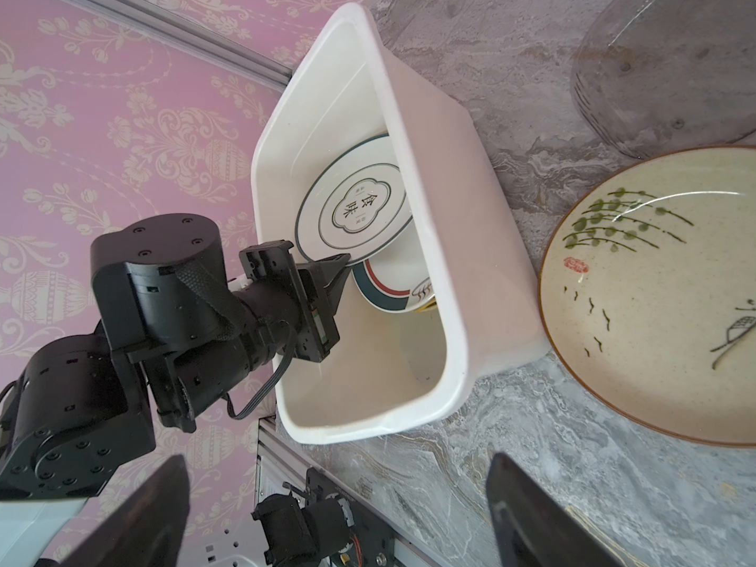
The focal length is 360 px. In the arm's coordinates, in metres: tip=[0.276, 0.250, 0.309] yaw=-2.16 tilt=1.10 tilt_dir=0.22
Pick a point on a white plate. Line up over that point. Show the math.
White plate: at (351, 209)
Spot straight below the gripper: (651, 390)
Offset right in the image ≈ -0.233 m
Offset up in the image ≈ 0.182 m
Image right, in the arm's axes = (cos(yaw), sin(yaw)) = (cos(-2.16), sin(-2.16)) = (-0.556, -0.831)
Image up, in the arm's axes = (-sin(yaw), cos(yaw)) = (0.831, -0.556)
Move = offset right * image right + offset up * image up = -0.233 * (-0.556, -0.831) + 0.182 * (0.831, -0.556) = (0.281, 0.092) m
Target = tip + move = (0.276, 0.250) + (0.281, 0.092) = (0.557, 0.342) m
Distance to move = sqrt(0.281^2 + 0.092^2) = 0.296 m
Already lined up (within 0.02 m)? 0.296 >= 0.02, so no
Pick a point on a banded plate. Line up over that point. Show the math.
Banded plate: at (389, 292)
Spot straight below the gripper: (651, 390)
Offset right in the image ≈ -0.221 m
Offset up in the image ≈ 0.091 m
Image right, in the arm's axes = (cos(yaw), sin(yaw)) = (cos(-2.16), sin(-2.16)) = (-0.556, -0.831)
Image up, in the arm's axes = (-sin(yaw), cos(yaw)) = (0.831, -0.556)
Move = offset right * image right + offset up * image up = -0.221 * (-0.556, -0.831) + 0.091 * (0.831, -0.556) = (0.198, 0.133) m
Target = tip + move = (0.276, 0.250) + (0.198, 0.133) = (0.474, 0.383) m
Distance to move = sqrt(0.198^2 + 0.133^2) = 0.239 m
Already lined up (within 0.02 m)? 0.239 >= 0.02, so no
